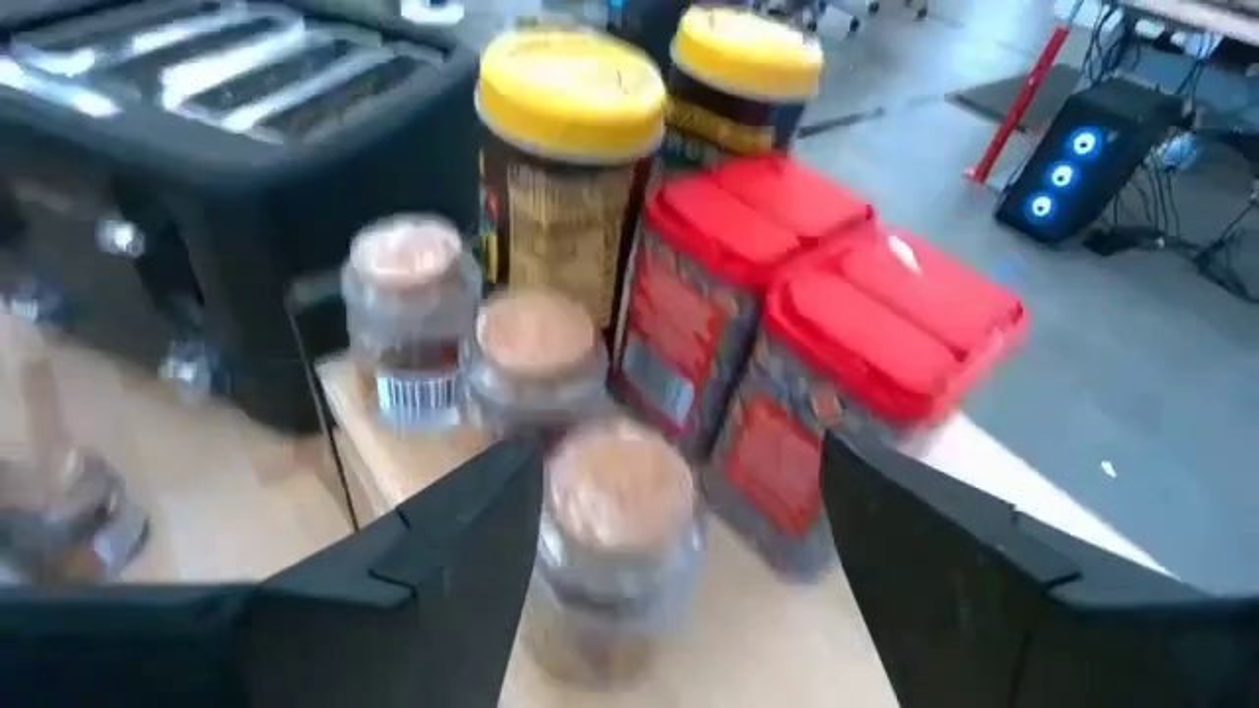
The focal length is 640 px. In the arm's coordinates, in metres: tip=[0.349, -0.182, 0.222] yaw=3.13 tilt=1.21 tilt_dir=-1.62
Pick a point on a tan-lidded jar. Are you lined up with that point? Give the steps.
Tan-lidded jar: pixel (408, 276)
Spot straight below the gripper: (667, 533)
Offset right in the picture ≈ -0.067 m
Offset up in the picture ≈ 0.069 m
Picture right, in the arm's axes = (cos(yaw), sin(yaw)) = (cos(3.13), sin(3.13)) = (-1.000, 0.012)
Picture up, in the arm's axes = (-sin(yaw), cos(yaw)) = (-0.012, -1.000)
Move = offset right * picture right + offset up * picture up = -0.067 * (-1.000, 0.012) + 0.069 * (-0.012, -1.000) = (0.066, -0.070) m
Goal = tip + move = (0.349, -0.182) + (0.066, -0.070) = (0.415, -0.252) m
Length of the move = sqrt(0.066^2 + (-0.070)^2) = 0.096 m
Lined up (within 0.02 m)? 0.096 >= 0.02, so no
